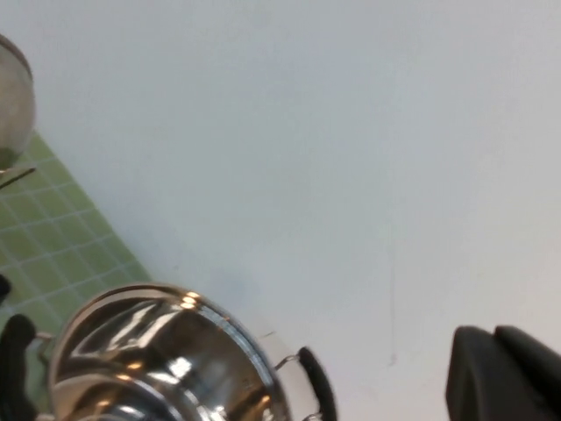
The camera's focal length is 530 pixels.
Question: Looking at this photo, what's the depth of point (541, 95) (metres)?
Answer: ~0.45 m

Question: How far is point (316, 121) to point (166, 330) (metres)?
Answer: ~0.26 m

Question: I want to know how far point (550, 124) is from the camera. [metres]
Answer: ~0.46 m

